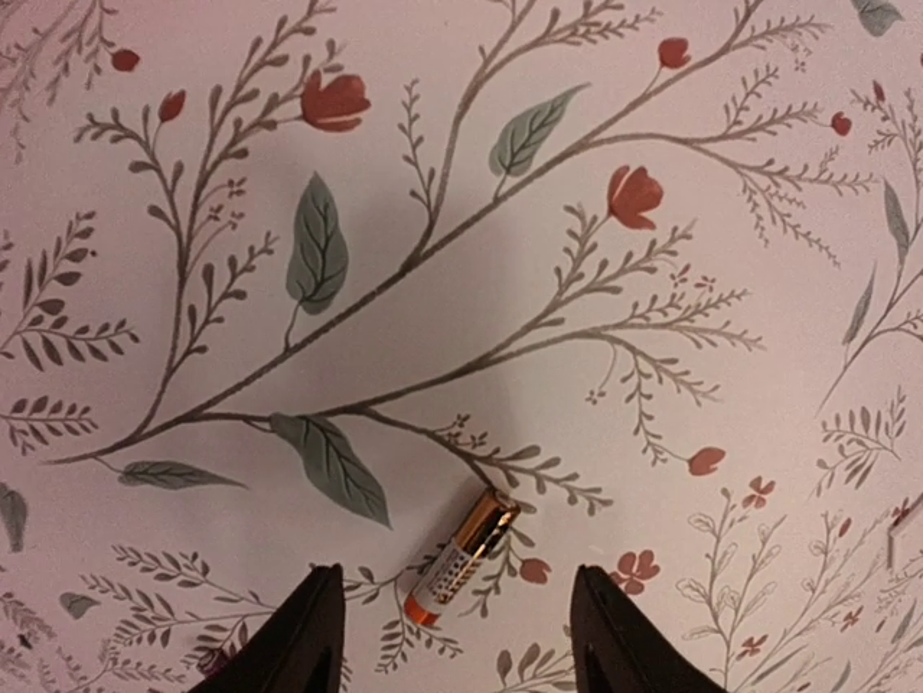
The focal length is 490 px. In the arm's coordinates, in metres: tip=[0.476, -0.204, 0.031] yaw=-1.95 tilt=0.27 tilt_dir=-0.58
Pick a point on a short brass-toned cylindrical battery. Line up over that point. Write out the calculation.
Short brass-toned cylindrical battery: at (462, 556)
Going straight down, the gripper lands at: (453, 539)
Error right in the picture ≈ 0.001 m
Error up in the picture ≈ -0.004 m
Picture right, in the arm's axes = (cos(yaw), sin(yaw)) = (cos(-1.95), sin(-1.95)) = (-0.370, -0.929)
Picture up, in the arm's axes = (-sin(yaw), cos(yaw)) = (0.929, -0.370)
Move = error right × picture right + error up × picture up = 0.001 × (-0.370, -0.929) + (-0.004) × (0.929, -0.370) = (-0.004, 0.001) m
New position = tip + move = (0.476, -0.204) + (-0.004, 0.001) = (0.472, -0.203) m
Distance to move = √((-0.004)² + 0.001²) = 0.004 m
Lined up before the move (within 0.02 m)? 0.004 < 0.02, so yes
